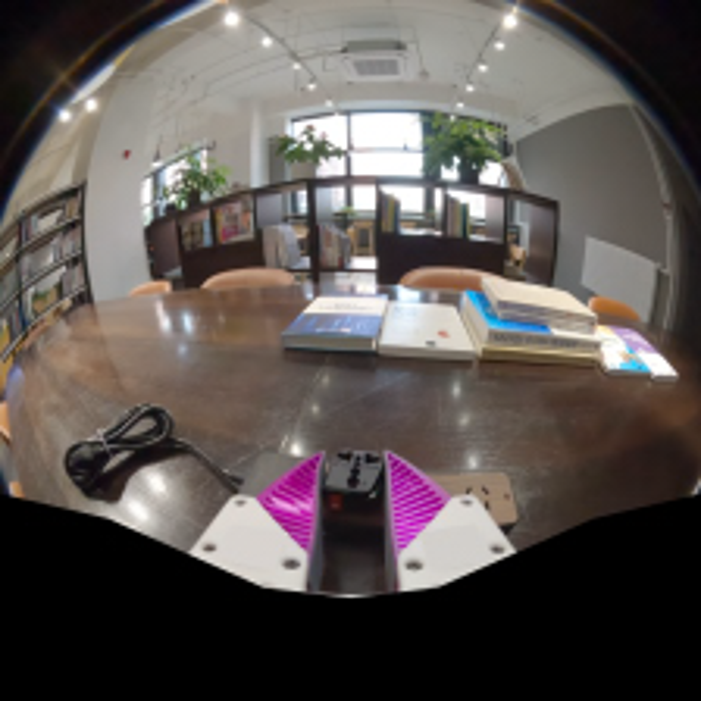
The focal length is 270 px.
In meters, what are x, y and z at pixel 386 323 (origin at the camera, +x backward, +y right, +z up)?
(-0.497, 0.065, 0.047)

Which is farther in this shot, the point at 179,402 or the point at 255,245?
the point at 255,245

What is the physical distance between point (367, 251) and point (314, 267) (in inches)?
150.81

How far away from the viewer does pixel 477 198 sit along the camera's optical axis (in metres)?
3.884

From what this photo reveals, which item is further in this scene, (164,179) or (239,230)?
(164,179)

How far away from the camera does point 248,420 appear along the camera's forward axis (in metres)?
0.303

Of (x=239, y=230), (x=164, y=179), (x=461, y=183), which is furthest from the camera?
(x=164, y=179)

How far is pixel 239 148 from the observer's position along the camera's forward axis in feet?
15.029

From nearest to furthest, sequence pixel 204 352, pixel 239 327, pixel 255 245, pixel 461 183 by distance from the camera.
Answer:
pixel 204 352, pixel 239 327, pixel 461 183, pixel 255 245

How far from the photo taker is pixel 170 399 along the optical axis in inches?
13.14

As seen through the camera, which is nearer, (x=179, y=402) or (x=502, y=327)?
(x=179, y=402)

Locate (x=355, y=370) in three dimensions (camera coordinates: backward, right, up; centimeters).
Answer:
(-39.4, 0.6, -3.0)

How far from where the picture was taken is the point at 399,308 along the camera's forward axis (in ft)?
1.872

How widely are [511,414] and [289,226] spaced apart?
1.892 m

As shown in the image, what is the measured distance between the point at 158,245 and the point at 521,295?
2874 mm

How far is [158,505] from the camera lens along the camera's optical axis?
18.0 cm

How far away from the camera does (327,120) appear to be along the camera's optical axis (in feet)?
15.125

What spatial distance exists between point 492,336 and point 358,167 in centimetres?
613.7

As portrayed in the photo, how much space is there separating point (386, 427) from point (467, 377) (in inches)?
6.16

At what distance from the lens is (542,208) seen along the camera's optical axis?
4.419ft

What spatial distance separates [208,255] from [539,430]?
7.190 ft

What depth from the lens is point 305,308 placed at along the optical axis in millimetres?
648

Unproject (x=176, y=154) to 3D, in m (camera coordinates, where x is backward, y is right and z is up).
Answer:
(-4.291, -4.338, 4.845)
